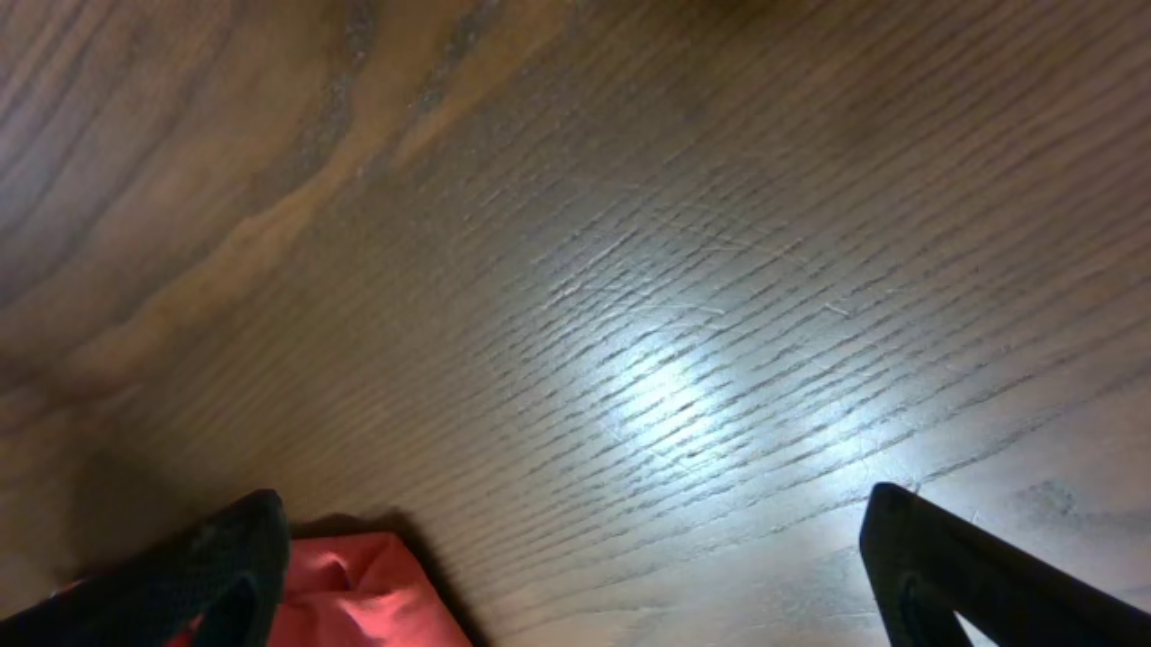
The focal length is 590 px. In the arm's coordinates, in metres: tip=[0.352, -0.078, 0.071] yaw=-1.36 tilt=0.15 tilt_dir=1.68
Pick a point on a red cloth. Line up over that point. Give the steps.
Red cloth: at (362, 601)
Where the gripper would land: (615, 328)
Error right in the image ~ -0.091 m
Error up in the image ~ -0.115 m
Image right, in the arm's axes = (cos(yaw), sin(yaw)) = (cos(-1.36), sin(-1.36)) = (0.209, -0.978)
Image up, in the arm's axes = (-sin(yaw), cos(yaw)) = (0.978, 0.209)
Move = error right * image right + error up * image up = -0.091 * (0.209, -0.978) + (-0.115) * (0.978, 0.209) = (-0.131, 0.065) m
Target = tip + move = (0.352, -0.078) + (-0.131, 0.065) = (0.221, -0.013) m
Distance to move = sqrt((-0.131)**2 + 0.065**2) = 0.146 m
Lined up before moving (within 0.02 m)? 0.146 >= 0.02, so no
